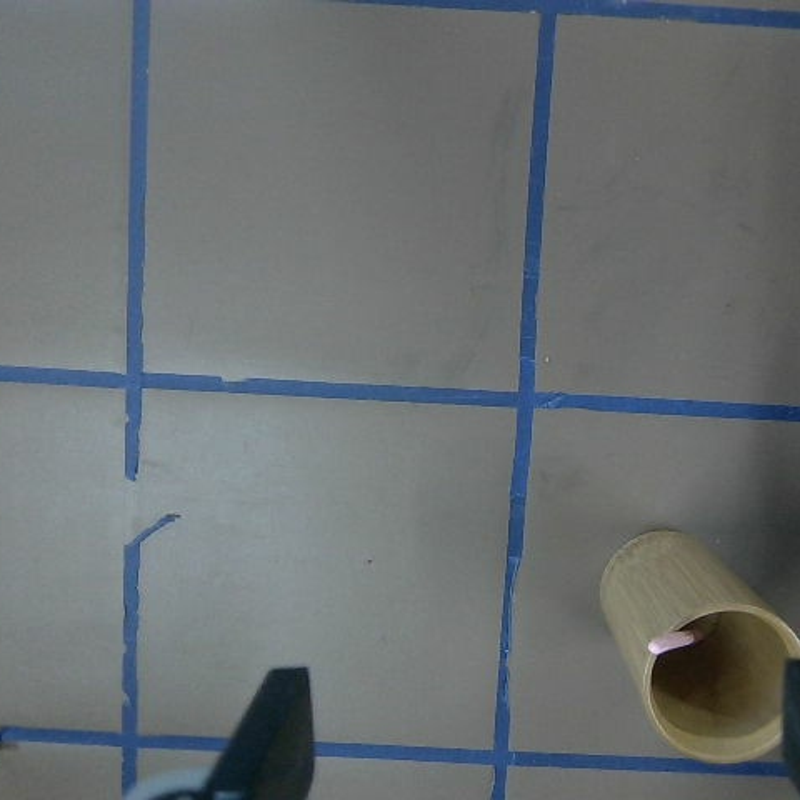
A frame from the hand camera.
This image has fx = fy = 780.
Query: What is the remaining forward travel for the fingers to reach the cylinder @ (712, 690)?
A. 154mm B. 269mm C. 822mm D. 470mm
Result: B
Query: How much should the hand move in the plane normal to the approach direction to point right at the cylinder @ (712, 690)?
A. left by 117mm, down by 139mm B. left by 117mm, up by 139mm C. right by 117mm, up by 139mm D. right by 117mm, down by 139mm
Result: D
